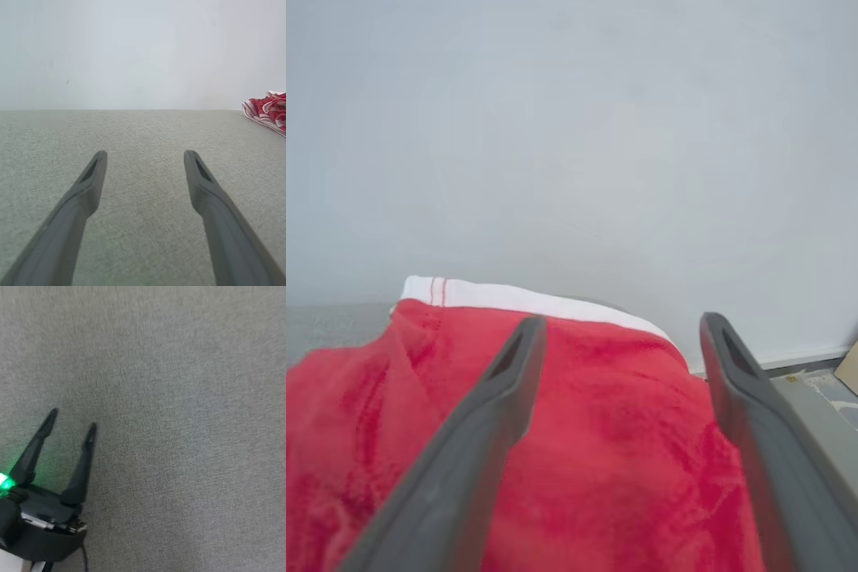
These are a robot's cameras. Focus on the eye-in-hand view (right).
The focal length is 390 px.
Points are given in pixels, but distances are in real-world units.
The segment joining pixel (x=746, y=240) and pixel (x=658, y=134) has a length of 196 millimeters.
The segment joining pixel (x=646, y=93) and pixel (x=443, y=258) has a length of 246 millimeters.
The segment joining pixel (x=563, y=190) and pixel (x=478, y=166) has a length of 79 millimeters.
Seen from the camera, pixel (x=746, y=240) lies further off than pixel (x=646, y=93) by about 130 millimeters.
Of the pair pixel (x=492, y=57) and pixel (x=443, y=258), the one farther out is pixel (x=443, y=258).
Pixel (x=658, y=134) has a depth from the camera of 367 millimeters.
